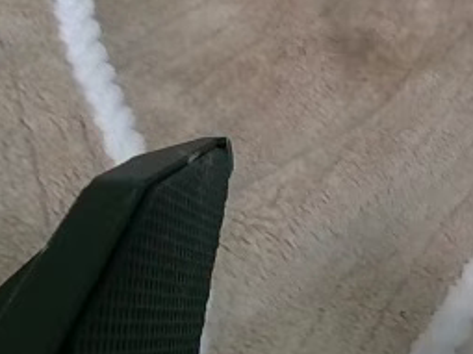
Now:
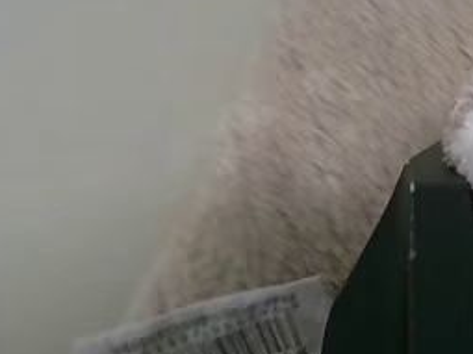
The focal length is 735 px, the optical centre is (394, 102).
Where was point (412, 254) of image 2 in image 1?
on the gripper
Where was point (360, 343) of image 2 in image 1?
on the gripper
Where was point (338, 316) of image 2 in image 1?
on the gripper
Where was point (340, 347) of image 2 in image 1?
on the gripper
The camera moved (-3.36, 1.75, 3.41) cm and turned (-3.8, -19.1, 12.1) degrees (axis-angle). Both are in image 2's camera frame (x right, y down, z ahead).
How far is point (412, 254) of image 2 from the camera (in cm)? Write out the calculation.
Same point in image 1: it moves with the camera, so can't triangulate
Estimated depth ≈ 6.9 cm
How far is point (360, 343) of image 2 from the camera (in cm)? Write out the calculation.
Same point in image 1: it moves with the camera, so can't triangulate
Estimated depth ≈ 6.3 cm
